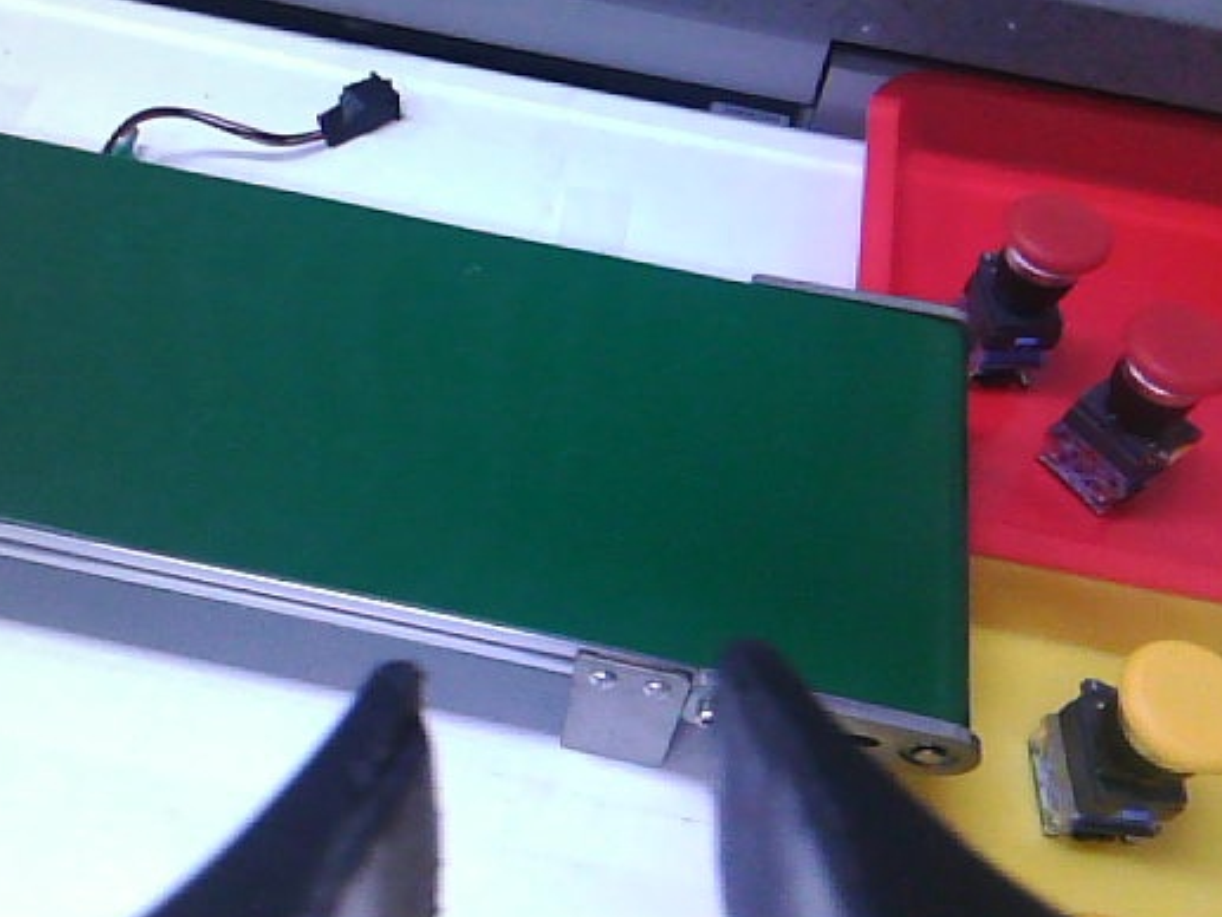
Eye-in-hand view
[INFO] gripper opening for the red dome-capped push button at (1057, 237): 1.4 inches
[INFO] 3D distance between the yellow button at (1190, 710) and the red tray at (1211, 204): 12.4 inches
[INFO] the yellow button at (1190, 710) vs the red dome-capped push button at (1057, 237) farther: the red dome-capped push button
